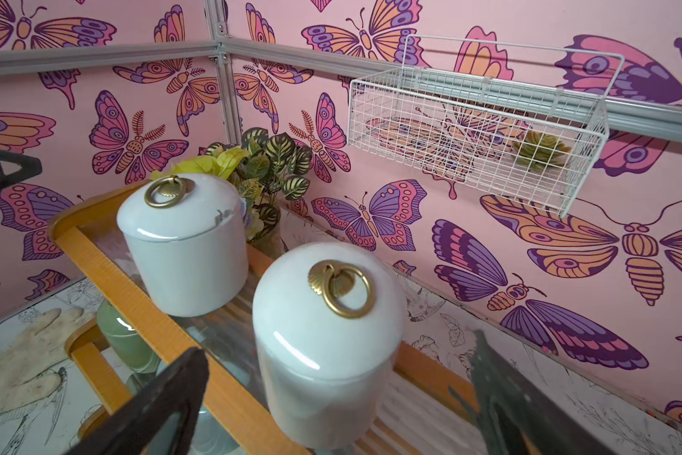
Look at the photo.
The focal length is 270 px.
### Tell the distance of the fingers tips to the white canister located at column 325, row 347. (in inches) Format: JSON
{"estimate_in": 0.6}

